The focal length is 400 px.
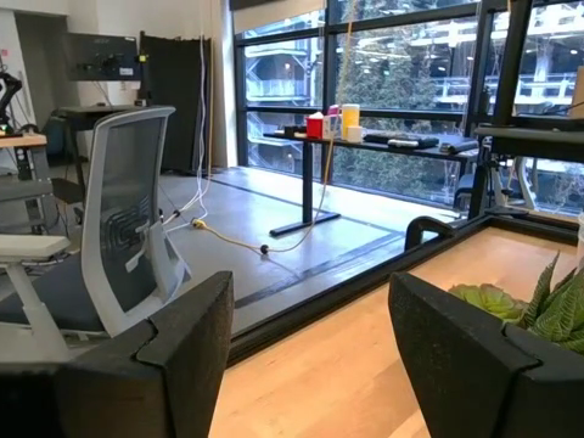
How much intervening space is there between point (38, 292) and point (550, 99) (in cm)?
310.3

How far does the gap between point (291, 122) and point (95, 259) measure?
351.4 cm

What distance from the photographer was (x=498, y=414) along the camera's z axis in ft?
0.208

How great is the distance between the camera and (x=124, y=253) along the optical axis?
1147mm

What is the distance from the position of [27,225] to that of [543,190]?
11.413 feet

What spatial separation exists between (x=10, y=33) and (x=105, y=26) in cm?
85.3

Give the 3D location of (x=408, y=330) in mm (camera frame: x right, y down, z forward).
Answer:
(28, 27, 95)

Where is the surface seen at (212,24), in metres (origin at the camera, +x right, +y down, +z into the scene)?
(-0.903, -2.191, 4.418)

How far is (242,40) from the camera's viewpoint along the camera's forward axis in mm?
4568

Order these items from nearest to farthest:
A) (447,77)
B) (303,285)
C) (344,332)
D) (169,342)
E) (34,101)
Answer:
(169,342) < (344,332) < (303,285) < (447,77) < (34,101)

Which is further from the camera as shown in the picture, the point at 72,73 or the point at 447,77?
the point at 447,77

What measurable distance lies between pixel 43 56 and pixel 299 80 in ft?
8.378

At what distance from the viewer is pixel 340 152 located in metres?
3.922

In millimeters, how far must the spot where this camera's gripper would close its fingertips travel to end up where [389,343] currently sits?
329

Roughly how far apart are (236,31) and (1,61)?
7.842 feet

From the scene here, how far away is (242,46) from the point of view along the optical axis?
4.596 meters

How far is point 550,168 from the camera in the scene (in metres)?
2.622

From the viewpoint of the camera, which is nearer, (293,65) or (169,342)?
(169,342)

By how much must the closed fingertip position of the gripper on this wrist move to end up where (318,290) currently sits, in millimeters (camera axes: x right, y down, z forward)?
(133, 364, 2024)

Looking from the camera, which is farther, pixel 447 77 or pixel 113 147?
pixel 447 77

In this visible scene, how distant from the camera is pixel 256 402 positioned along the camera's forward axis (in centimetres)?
32.1

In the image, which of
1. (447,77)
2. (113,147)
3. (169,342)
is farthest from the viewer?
(447,77)

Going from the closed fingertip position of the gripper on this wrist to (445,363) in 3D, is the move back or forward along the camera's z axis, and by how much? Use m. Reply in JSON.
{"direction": "back", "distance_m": 0.031}

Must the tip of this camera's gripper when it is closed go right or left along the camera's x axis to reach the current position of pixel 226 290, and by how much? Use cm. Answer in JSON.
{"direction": "left", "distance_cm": 2.2}

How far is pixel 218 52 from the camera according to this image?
176.79 inches

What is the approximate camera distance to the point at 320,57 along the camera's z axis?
391.5 centimetres

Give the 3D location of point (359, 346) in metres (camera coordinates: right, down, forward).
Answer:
(0.068, 0.129, 0.399)
